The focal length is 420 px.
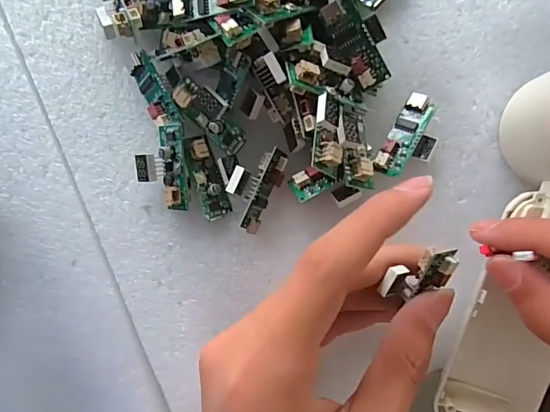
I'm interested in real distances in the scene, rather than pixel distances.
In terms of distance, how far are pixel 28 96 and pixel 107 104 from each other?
0.120 feet

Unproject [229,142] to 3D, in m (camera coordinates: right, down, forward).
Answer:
(-0.020, -0.028, 0.186)

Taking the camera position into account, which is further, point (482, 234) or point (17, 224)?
point (17, 224)

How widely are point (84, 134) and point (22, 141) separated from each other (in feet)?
0.093

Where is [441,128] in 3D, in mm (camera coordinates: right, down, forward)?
(78, -36, 198)

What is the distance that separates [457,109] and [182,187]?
0.133 m

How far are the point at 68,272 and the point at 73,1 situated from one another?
0.125 metres

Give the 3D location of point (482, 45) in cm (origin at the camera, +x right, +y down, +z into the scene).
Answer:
(9.8, -7.6, 20.0)

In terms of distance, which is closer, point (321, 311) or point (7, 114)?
point (321, 311)

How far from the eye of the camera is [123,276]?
0.194m

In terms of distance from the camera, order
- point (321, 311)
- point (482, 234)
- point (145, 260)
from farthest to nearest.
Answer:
point (145, 260)
point (482, 234)
point (321, 311)

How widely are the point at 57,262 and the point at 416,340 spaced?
0.519 feet

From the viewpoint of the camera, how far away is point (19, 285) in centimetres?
19.6

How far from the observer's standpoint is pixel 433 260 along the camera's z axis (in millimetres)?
157

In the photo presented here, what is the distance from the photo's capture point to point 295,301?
0.127 meters

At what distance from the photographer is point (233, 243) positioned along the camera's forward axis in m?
0.195

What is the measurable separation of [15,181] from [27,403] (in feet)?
0.349

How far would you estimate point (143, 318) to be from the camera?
0.193m

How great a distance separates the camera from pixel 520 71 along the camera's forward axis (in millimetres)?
202

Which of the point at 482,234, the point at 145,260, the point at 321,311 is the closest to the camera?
the point at 321,311

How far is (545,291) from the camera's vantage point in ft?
0.514

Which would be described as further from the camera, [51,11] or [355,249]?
[51,11]

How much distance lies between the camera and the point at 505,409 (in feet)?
0.624
